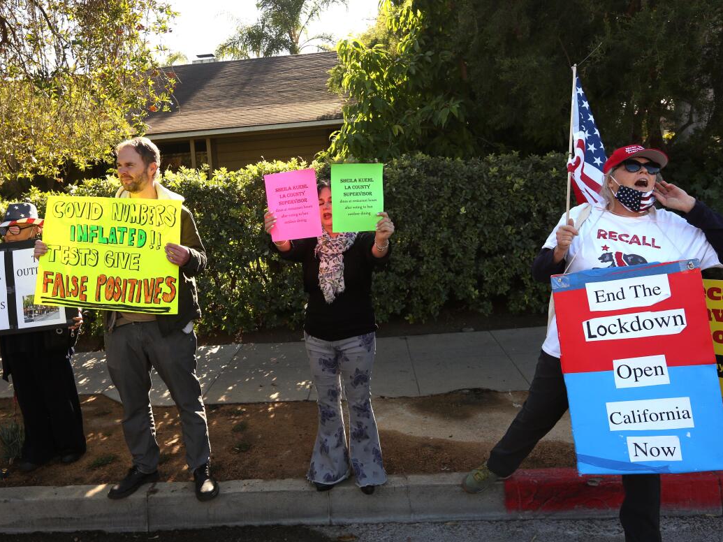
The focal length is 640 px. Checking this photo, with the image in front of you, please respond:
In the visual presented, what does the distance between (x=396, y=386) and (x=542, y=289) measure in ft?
8.57

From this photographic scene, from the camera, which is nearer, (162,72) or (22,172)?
(162,72)

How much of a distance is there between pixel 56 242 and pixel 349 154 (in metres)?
5.24

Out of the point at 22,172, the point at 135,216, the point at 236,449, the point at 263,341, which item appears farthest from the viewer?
the point at 22,172

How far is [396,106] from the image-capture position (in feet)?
29.1

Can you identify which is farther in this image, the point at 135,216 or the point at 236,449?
the point at 236,449

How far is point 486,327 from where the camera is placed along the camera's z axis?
24.3ft

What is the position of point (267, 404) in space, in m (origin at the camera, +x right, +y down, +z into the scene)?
(-0.79, 1.12, 5.36)

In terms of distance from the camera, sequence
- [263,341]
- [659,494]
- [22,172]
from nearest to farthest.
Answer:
[659,494] < [263,341] < [22,172]

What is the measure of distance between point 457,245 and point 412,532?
396 centimetres

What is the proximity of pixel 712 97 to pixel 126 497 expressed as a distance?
7.64 m

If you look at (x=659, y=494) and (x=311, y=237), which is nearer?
(x=659, y=494)

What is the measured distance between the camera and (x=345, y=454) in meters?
3.92

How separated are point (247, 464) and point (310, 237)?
65.7 inches

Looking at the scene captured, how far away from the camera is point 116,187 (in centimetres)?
737

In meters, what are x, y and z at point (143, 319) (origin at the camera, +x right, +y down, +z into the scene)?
(-1.27, 0.28, 3.69)

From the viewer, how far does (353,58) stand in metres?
8.43

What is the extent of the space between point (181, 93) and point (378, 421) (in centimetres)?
1431

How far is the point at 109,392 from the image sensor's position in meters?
5.85

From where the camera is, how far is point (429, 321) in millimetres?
7587

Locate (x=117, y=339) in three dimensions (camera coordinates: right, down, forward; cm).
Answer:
(-145, 40, 373)

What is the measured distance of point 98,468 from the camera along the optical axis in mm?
4275

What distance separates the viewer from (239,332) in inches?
300
